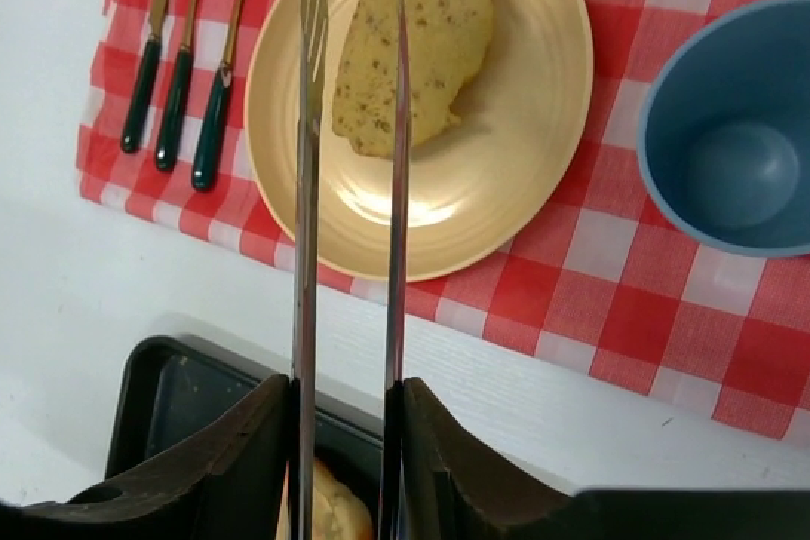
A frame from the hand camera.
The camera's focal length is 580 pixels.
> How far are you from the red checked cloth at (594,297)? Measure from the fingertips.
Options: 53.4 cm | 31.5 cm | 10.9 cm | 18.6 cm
18.6 cm
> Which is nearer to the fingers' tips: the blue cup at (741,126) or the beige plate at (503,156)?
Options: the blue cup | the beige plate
the beige plate
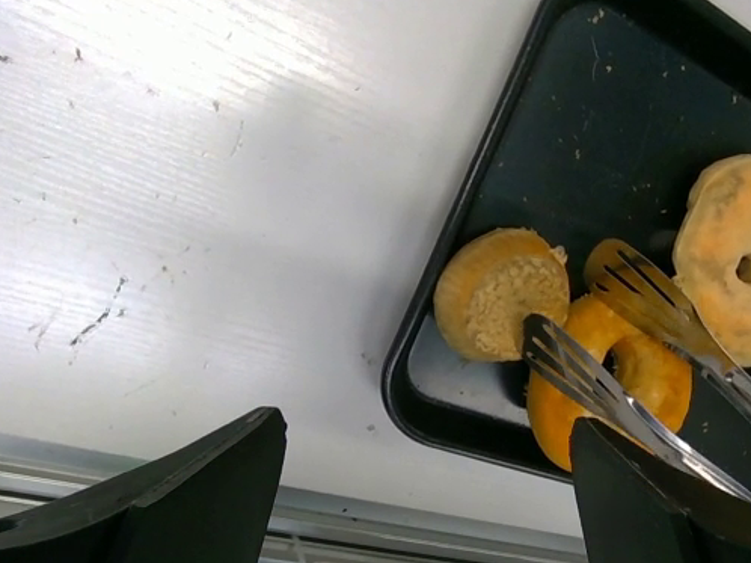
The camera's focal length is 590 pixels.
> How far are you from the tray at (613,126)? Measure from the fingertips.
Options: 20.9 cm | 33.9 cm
20.9 cm
